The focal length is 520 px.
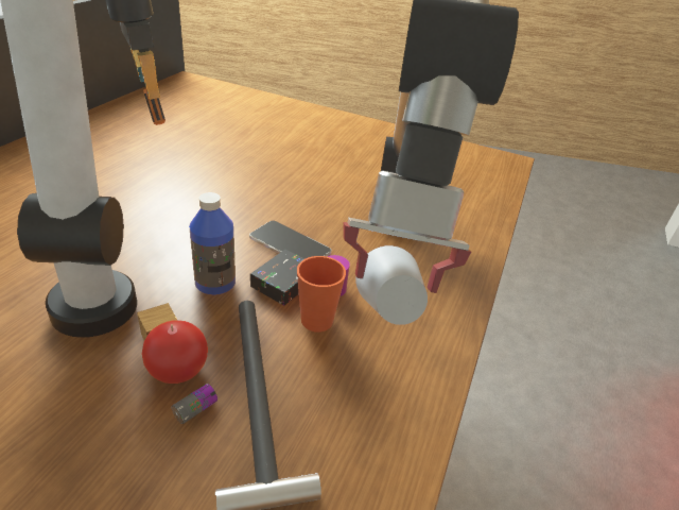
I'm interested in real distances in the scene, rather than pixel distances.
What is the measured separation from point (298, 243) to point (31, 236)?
0.430 metres

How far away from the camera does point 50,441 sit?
1.988ft

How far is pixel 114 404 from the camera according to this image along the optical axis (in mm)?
653

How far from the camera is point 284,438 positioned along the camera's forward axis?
0.636 m

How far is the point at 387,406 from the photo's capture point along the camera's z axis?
688 millimetres

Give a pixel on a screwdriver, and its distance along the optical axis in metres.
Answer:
(155, 108), 1.004 metres

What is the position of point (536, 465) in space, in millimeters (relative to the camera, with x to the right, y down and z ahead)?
(599, 641, 1588)

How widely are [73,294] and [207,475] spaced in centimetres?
31.7

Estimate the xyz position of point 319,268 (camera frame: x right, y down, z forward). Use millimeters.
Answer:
(-29, 20, 781)

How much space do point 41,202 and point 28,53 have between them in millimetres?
176

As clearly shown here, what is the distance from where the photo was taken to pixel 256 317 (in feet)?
2.542

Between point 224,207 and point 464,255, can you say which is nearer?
point 464,255

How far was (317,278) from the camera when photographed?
2.594 ft

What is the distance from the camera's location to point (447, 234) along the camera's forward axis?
504 mm

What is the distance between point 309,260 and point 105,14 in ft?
3.205

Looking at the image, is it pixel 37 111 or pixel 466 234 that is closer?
pixel 37 111

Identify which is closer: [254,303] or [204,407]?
[204,407]

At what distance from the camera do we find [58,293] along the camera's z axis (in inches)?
29.58

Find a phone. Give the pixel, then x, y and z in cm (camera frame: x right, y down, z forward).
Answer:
(288, 240), at (-9.4, -2.6, 95.2)

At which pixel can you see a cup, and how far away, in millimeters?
(317, 296), 732 millimeters
